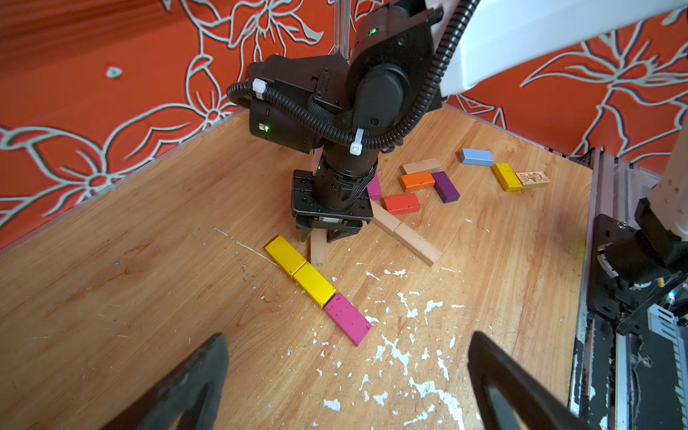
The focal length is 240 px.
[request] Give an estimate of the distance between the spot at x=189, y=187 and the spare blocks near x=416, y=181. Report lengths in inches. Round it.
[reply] Around 16 inches, point to point.
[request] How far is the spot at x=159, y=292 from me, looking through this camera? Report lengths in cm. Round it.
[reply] I'd estimate 33 centimeters.
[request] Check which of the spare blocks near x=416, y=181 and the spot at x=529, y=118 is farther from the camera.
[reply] The spot at x=529, y=118 is further.
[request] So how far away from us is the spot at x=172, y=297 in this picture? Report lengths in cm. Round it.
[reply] Somewhere near 32 centimeters.
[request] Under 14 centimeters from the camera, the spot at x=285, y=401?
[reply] no
